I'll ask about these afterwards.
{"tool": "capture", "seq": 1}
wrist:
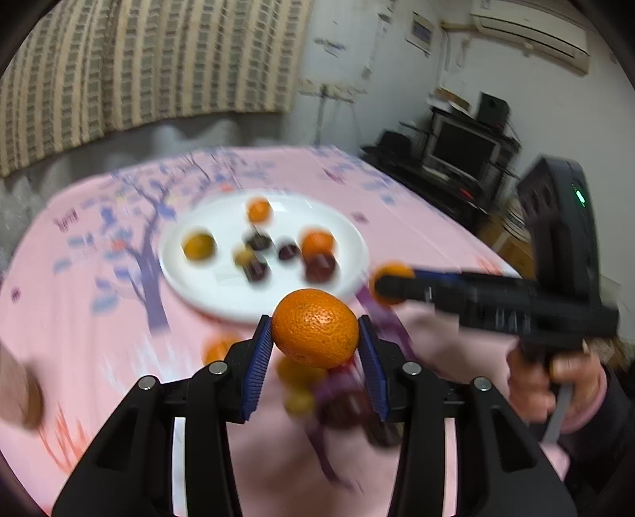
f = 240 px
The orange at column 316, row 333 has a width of 41 millimetres.
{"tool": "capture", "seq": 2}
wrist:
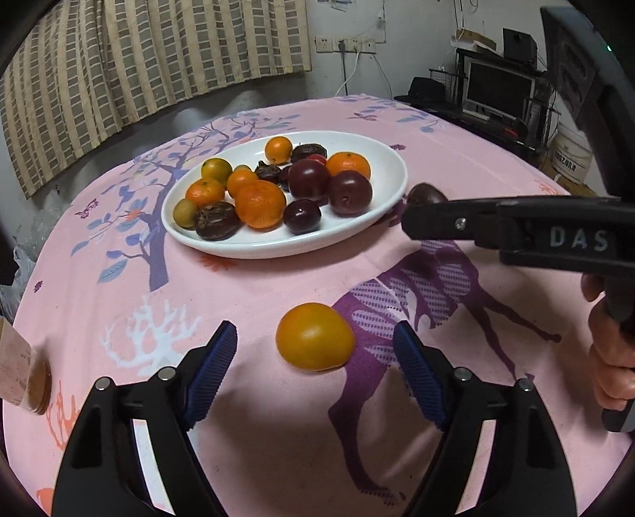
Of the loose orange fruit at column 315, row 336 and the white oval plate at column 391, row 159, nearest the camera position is the loose orange fruit.
